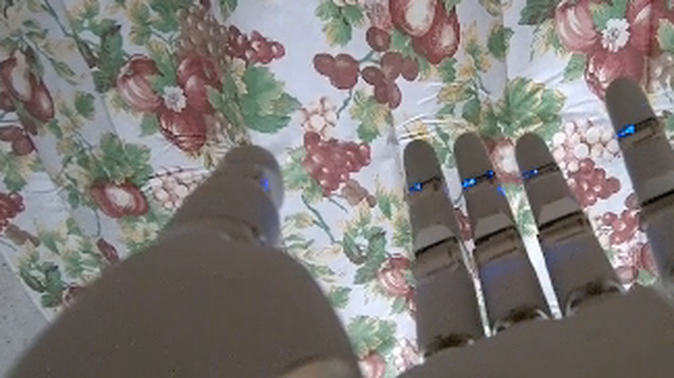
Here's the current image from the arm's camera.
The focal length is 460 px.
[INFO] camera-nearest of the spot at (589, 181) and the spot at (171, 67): the spot at (589, 181)
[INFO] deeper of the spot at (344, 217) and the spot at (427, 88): the spot at (344, 217)
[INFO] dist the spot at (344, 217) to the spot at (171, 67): 11.5 inches
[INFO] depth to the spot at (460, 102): 21.3 inches
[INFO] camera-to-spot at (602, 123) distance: 19.0 inches
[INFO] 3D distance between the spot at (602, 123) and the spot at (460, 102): 6.6 inches
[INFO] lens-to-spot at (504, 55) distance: 19.0 inches
